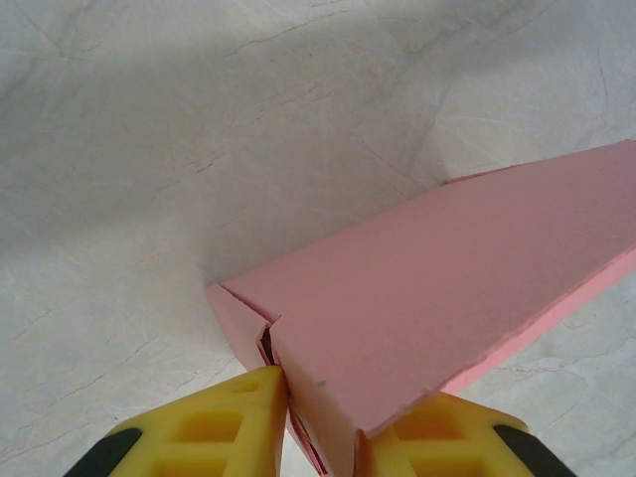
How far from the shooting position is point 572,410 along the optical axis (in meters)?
0.284

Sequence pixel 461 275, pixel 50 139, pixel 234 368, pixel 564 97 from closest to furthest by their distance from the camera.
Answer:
pixel 461 275, pixel 50 139, pixel 234 368, pixel 564 97

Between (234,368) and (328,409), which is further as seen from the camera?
(234,368)

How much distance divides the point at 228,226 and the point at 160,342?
2.40 inches

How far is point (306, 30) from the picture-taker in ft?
0.653

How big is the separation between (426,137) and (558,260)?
0.153 metres

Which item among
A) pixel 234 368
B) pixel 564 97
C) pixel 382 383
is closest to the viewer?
pixel 382 383

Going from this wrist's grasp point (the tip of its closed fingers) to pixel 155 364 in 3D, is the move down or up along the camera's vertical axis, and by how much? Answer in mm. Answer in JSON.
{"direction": "down", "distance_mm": 21}

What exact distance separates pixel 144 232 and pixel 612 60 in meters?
0.350

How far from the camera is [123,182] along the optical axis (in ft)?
0.554

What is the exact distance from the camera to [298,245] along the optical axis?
20.0 centimetres

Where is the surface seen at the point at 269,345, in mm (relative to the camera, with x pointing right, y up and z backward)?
(-11, -26, -97)

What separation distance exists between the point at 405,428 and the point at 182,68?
0.172 m

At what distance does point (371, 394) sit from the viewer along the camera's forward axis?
67 millimetres

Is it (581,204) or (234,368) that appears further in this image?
(234,368)

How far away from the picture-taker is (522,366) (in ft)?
0.862

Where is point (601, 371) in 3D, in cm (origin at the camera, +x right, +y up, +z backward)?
(22.1, -10.1, -29.5)

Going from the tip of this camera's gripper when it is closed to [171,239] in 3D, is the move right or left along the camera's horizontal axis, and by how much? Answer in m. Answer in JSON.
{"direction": "left", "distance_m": 0.065}

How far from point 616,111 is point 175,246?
0.333 m

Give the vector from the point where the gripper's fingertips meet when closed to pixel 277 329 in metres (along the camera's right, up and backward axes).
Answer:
(-0.009, 0.014, -0.002)

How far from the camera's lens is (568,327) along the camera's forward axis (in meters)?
0.280

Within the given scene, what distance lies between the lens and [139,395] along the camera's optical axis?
0.567 ft

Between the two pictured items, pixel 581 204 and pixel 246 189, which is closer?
pixel 581 204

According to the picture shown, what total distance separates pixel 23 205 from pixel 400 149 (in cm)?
18.3

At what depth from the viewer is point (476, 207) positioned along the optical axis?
0.144m

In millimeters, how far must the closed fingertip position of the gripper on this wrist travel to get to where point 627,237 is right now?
83

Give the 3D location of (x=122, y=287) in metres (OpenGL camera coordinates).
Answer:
(-0.083, -0.021, -0.169)
